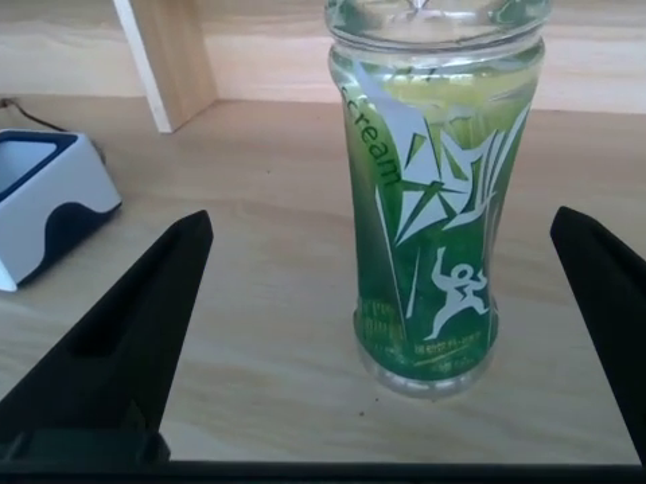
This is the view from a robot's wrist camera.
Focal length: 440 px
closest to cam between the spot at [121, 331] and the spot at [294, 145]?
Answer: the spot at [121, 331]
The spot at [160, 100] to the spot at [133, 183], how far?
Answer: about 11.6cm
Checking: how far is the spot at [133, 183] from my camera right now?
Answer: about 40.8cm
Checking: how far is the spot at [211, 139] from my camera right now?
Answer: about 46.8cm
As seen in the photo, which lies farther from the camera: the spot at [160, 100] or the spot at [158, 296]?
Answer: the spot at [160, 100]
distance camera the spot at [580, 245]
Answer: about 10.2cm
